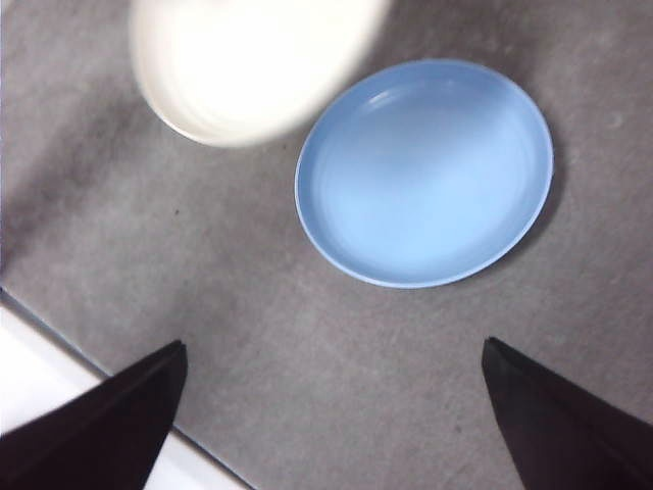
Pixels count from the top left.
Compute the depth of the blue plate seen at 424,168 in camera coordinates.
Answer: Its depth is about 38.3 centimeters.
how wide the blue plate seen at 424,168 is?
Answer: That'd be about 19.8 centimeters.
